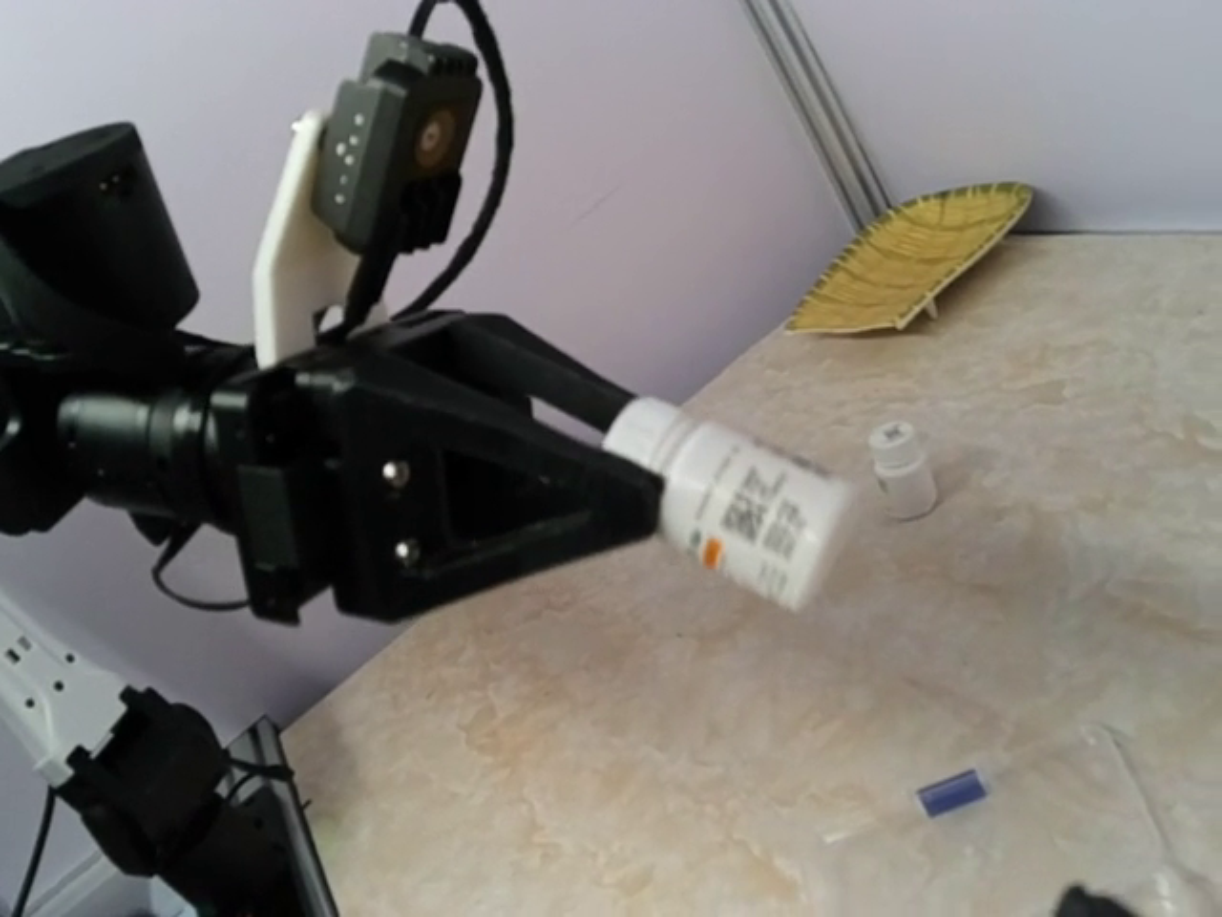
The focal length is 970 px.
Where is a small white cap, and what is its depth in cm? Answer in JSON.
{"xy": [892, 440], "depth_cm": 52.1}
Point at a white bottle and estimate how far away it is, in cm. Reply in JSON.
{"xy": [753, 511], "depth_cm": 21.7}
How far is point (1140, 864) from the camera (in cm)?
30.2
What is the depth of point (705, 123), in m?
0.868
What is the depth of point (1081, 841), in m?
0.322
